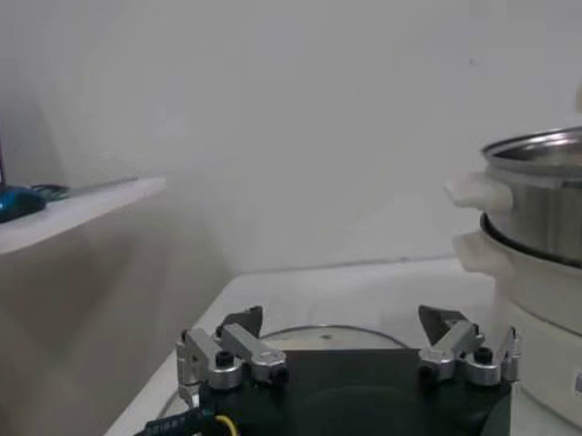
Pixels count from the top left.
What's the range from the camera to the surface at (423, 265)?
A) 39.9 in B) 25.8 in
B
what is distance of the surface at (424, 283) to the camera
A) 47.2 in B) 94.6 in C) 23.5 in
C
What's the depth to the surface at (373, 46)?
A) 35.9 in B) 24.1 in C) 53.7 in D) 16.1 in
B
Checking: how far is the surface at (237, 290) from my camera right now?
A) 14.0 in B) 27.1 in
B
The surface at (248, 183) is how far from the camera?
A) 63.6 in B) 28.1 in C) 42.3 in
B
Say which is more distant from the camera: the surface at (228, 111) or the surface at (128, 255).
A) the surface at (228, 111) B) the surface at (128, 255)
B
